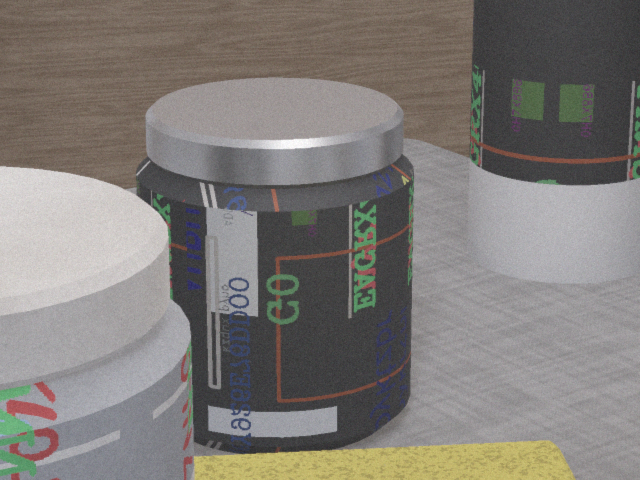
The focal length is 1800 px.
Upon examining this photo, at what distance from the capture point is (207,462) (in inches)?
19.27

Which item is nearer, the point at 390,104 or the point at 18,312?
the point at 18,312

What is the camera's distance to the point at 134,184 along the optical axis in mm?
3128

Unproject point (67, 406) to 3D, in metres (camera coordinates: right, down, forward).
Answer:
(-0.039, 0.026, 0.278)

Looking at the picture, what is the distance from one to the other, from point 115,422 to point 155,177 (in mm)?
268

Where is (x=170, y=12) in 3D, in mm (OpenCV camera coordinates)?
(-252, -384, 3046)

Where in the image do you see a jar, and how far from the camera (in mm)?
(287,257), 530 mm

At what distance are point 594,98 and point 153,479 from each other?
1.361ft

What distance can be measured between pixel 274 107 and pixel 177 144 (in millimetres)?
40

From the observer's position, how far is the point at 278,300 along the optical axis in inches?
21.01

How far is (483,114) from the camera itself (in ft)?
2.30

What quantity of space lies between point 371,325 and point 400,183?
1.74 inches

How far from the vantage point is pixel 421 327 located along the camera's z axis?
65.8cm

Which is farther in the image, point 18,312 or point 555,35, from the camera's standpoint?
point 555,35

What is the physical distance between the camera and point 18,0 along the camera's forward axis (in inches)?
117.43

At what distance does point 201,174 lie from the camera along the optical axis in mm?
531

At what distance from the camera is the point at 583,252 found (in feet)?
2.29

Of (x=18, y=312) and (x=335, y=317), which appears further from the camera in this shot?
(x=335, y=317)
